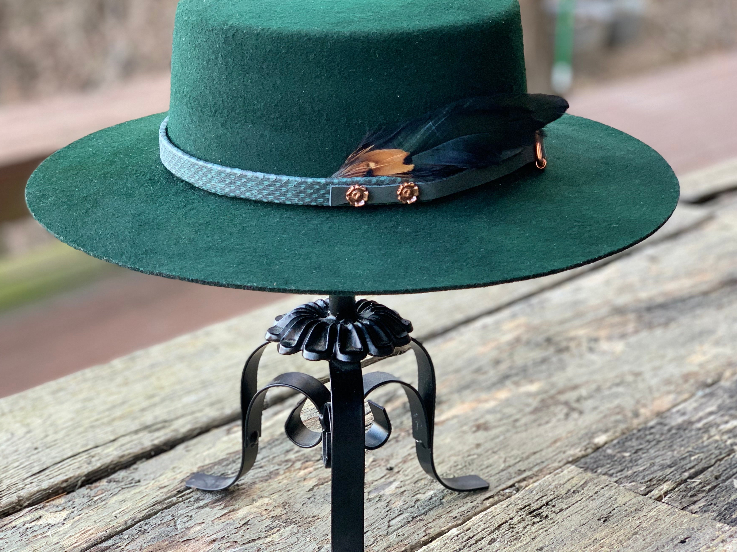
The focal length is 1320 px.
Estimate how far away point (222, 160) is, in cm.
69.6
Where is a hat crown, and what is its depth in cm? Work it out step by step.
Pixel: (331, 59)
Endpoints: (171, 94), (518, 23)
Span in the image = sqrt((518 - 171)^2 + (94 - 23)^2) = 354 px
Physical span ≈ 18.1 cm
Distance from the camera = focal length * physical span / span in the image = 1320 * 18.1 / 354 = 67.5 cm
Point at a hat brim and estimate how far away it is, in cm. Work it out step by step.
Pixel: (353, 242)
Endpoints: (36, 216), (675, 206)
Span in the image = sqrt((675 - 36)^2 + (216 - 206)^2) = 639 px
Physical span ≈ 32.4 cm
Distance from the camera = focal length * physical span / span in the image = 1320 * 32.4 / 639 = 66.9 cm
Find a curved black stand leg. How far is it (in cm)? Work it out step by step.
Pixel: (421, 418)
Endpoints: (411, 341), (460, 491)
Span in the image = sqrt((460 - 411)^2 + (491 - 341)^2) = 158 px
Physical span ≈ 9.6 cm
Distance from the camera = focal length * physical span / span in the image = 1320 * 9.6 / 158 = 80.2 cm
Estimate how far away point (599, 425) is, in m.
0.903
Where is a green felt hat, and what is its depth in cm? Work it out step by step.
Pixel: (307, 125)
Endpoints: (52, 156), (664, 161)
Span in the image = sqrt((664 - 52)^2 + (161 - 156)^2) = 612 px
Physical span ≈ 31.3 cm
Distance from the camera = focal length * physical span / span in the image = 1320 * 31.3 / 612 = 67.5 cm
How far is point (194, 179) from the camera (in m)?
0.700
